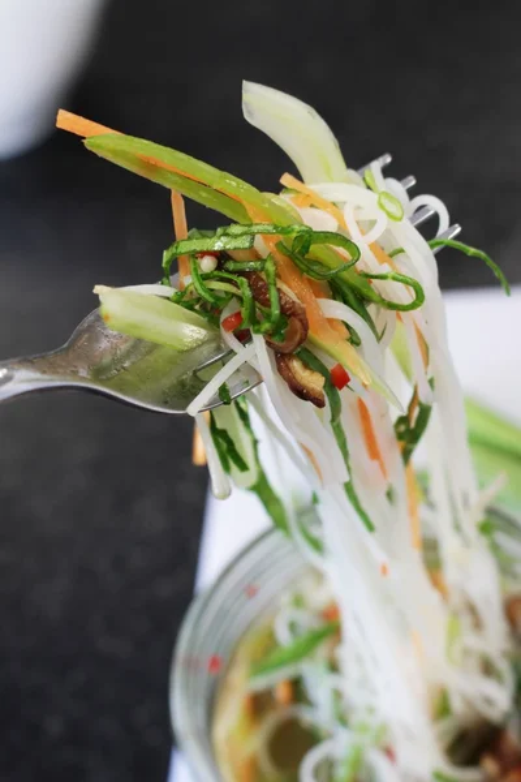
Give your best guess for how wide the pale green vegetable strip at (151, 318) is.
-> 0.4 in
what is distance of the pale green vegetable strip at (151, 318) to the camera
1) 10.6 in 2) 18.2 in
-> 1
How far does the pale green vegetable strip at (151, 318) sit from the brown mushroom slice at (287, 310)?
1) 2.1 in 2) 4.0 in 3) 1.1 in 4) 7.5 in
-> 3
